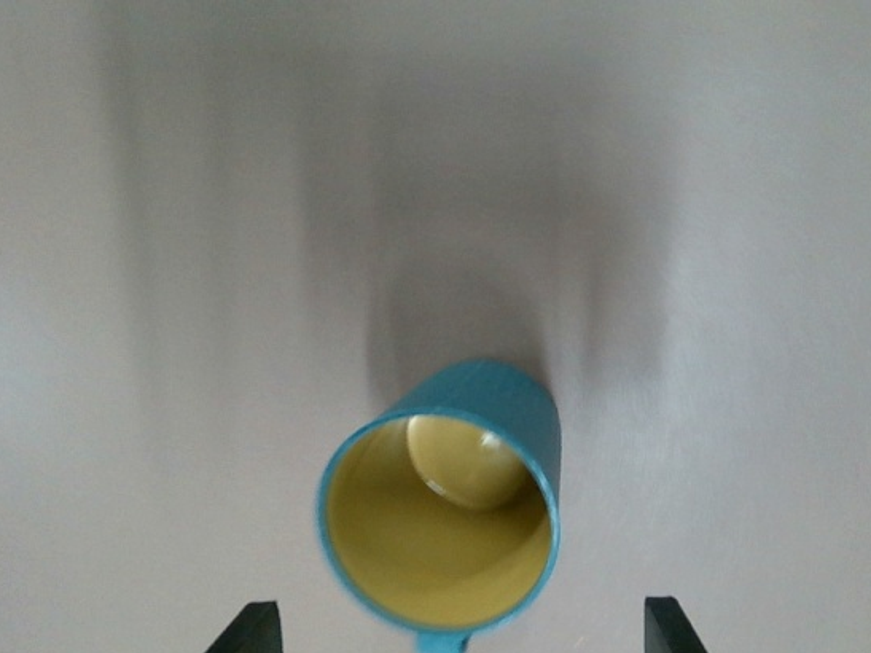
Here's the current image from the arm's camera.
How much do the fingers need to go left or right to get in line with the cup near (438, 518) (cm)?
1.7 cm to the left

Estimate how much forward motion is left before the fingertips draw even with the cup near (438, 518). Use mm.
107 mm

